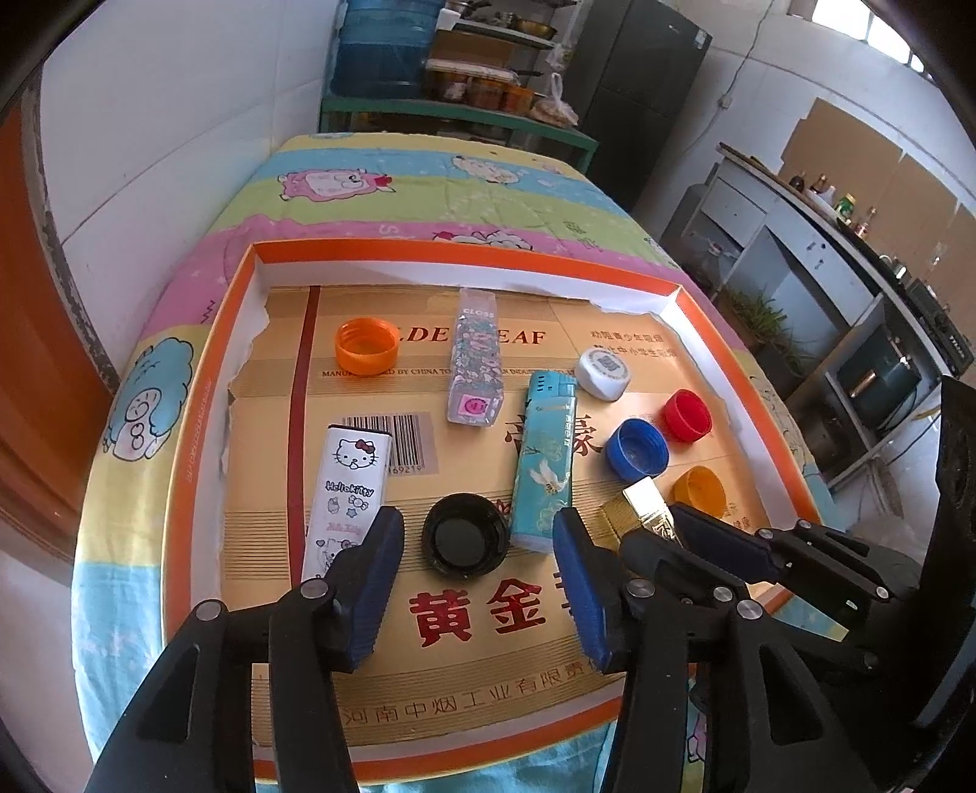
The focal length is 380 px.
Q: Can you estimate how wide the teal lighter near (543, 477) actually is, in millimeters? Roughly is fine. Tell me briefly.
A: Roughly 22 mm.
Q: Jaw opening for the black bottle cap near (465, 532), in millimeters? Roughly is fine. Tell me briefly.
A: Probably around 31 mm.
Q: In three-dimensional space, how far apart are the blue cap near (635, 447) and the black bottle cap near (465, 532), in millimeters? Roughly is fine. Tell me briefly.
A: I get 94 mm.
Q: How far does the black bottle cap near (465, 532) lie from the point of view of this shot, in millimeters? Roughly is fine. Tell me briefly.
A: The black bottle cap near (465, 532) sits about 131 mm away.
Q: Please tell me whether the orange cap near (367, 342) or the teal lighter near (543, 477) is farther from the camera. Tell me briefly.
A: The orange cap sits farther back.
